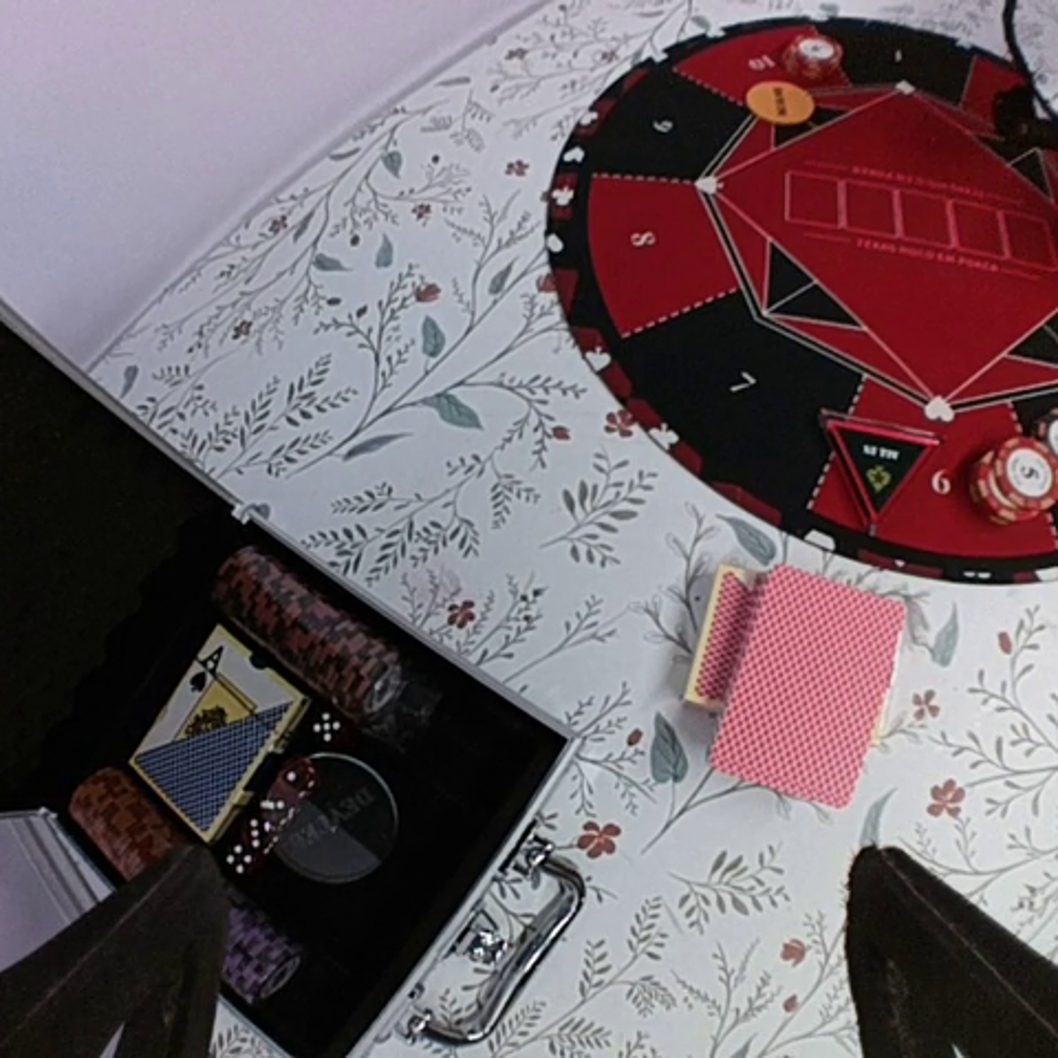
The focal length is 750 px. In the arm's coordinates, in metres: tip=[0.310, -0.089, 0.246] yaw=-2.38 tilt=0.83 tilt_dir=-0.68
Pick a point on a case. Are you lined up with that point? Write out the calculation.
Case: pixel (31, 552)
Going straight down, the gripper lands at: (611, 831)
Gap right in the picture ≈ -0.208 m
Gap up in the picture ≈ 0.093 m
Picture right, in the arm's axes = (cos(yaw), sin(yaw)) = (cos(-2.38), sin(-2.38)) = (-0.724, -0.690)
Picture up, in the arm's axes = (-sin(yaw), cos(yaw)) = (0.690, -0.724)
Move = gap right · picture right + gap up · picture up = -0.208 · (-0.724, -0.690) + 0.093 · (0.690, -0.724) = (0.215, 0.076) m
Goal = tip + move = (0.310, -0.089) + (0.215, 0.076) = (0.525, -0.013) m
Distance to move = √(0.215² + 0.076²) = 0.228 m
Lined up (within 0.02 m)? 0.228 ≥ 0.02, so no
